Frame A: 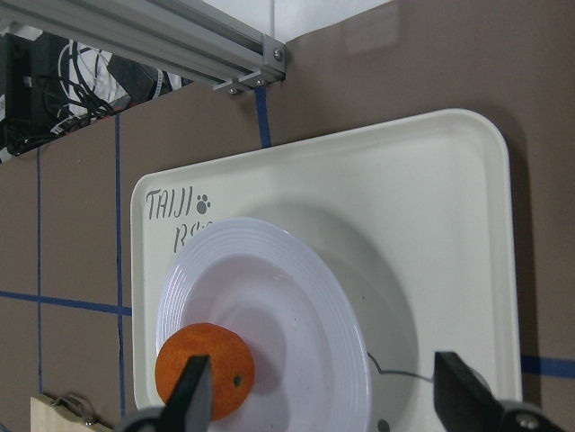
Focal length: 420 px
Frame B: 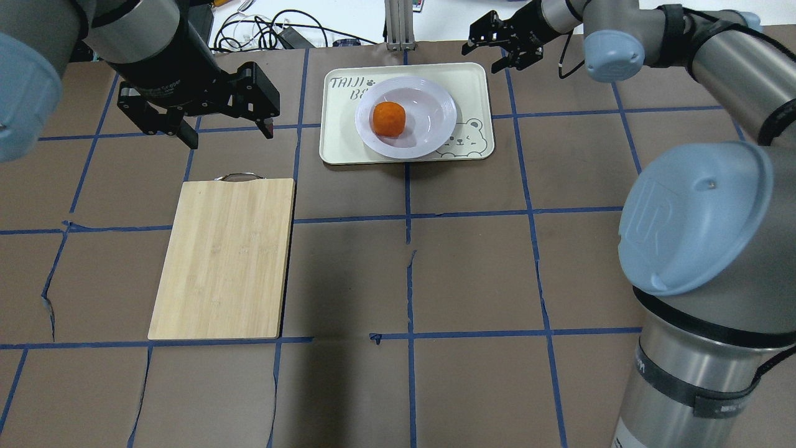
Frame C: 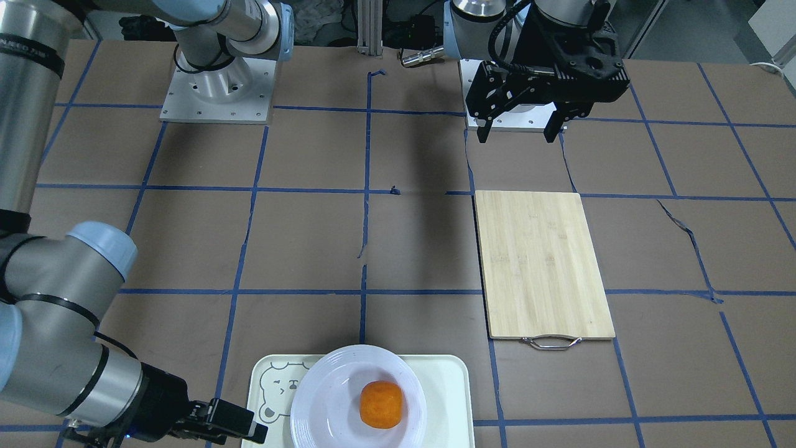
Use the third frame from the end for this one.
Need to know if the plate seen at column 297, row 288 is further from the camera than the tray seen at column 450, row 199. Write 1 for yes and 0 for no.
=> 1
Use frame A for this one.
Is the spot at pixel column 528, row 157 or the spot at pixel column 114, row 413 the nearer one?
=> spot at pixel column 528, row 157
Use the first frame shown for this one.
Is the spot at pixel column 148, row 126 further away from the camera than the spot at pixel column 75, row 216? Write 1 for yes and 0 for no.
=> 0
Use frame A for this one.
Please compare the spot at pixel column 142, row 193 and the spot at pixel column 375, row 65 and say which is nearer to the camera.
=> spot at pixel column 375, row 65
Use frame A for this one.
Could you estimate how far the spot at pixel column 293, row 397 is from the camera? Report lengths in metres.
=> 0.329
